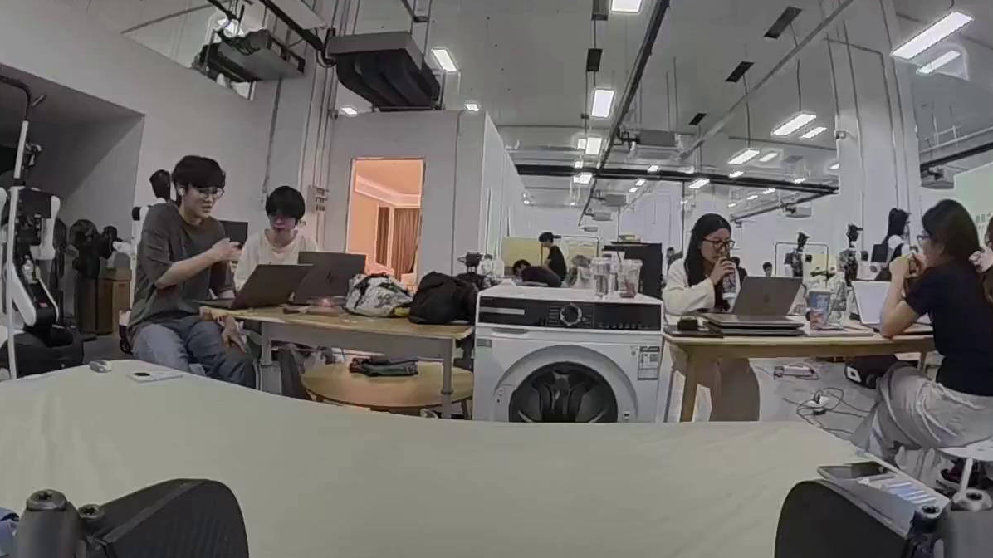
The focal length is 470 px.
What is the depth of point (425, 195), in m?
6.515
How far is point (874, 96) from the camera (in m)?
5.132
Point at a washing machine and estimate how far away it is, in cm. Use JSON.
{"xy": [557, 354], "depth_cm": 143.7}
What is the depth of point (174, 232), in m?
1.639
